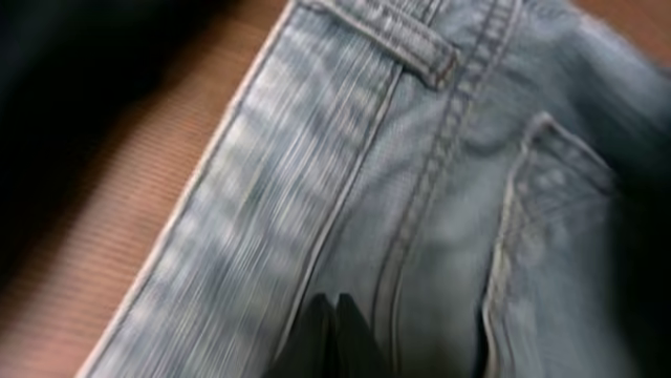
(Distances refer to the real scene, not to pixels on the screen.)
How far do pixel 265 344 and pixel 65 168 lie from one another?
87 mm

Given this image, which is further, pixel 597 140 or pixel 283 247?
pixel 597 140

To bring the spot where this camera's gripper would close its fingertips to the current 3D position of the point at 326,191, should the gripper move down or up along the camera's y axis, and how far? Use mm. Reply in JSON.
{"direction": "up", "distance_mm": 33}

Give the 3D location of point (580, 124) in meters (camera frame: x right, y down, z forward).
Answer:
(0.134, -0.036, 0.185)

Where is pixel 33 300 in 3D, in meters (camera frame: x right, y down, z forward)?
(-0.090, 0.033, 0.101)

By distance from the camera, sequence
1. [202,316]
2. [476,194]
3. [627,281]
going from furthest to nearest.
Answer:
[627,281] → [476,194] → [202,316]

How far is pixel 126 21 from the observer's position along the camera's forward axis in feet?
0.322

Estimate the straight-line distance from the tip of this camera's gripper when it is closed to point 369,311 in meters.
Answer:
0.040

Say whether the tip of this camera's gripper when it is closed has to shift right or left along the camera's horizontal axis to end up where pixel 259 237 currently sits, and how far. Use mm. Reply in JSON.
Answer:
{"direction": "left", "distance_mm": 27}

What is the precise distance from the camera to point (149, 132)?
12.0cm

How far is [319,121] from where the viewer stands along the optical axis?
139 mm

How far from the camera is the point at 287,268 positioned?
123mm

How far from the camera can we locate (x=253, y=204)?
0.125 m

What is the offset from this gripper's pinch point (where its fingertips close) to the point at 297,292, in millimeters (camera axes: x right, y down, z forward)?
(-13, 3, 27)

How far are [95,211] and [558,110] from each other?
21.7 cm

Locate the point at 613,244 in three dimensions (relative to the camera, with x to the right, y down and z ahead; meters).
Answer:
(0.150, 0.029, 0.182)

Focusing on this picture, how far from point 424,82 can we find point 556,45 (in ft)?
0.284

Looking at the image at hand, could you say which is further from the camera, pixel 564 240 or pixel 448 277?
pixel 564 240

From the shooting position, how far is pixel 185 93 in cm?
12.6

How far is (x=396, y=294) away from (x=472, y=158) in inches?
2.88

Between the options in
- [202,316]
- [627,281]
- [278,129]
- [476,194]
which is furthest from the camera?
[627,281]

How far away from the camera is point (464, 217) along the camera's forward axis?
0.152 meters

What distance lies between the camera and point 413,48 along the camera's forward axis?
15.6 centimetres

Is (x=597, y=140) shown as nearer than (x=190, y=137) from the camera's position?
No

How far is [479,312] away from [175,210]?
0.129 meters

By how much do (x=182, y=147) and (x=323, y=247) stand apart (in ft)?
0.206

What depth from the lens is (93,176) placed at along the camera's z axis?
0.111 metres
